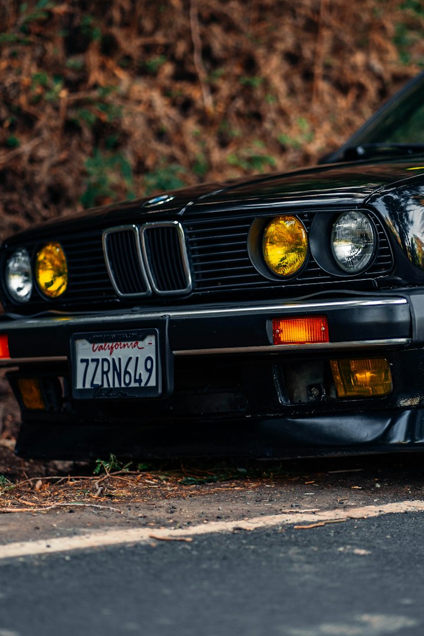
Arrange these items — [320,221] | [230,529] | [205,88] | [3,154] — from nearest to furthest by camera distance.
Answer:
[230,529], [320,221], [3,154], [205,88]

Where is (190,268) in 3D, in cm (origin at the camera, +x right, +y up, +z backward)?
(-7, 16, -757)

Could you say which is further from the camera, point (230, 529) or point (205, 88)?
point (205, 88)

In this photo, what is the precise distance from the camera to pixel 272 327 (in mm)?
6972

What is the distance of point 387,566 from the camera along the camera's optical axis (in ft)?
17.3

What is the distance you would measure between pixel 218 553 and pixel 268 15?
1217 centimetres

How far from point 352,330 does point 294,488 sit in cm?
83

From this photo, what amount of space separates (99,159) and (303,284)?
6.89 m

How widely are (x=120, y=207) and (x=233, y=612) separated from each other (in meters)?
3.87

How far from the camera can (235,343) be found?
704 cm

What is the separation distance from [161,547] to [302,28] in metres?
12.5

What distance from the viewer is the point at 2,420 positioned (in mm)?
11204

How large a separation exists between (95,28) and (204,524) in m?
9.18

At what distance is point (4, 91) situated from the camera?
13.3 metres

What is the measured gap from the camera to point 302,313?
6.90 metres

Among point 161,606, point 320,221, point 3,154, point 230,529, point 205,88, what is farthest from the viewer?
point 205,88

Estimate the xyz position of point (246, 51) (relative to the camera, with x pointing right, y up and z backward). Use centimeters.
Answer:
(25, 196, -1681)

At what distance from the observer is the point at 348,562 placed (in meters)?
5.35

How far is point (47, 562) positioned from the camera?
5281 mm

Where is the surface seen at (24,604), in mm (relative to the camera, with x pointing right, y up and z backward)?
(-374, -573, -4602)

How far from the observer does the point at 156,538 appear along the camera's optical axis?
5810mm
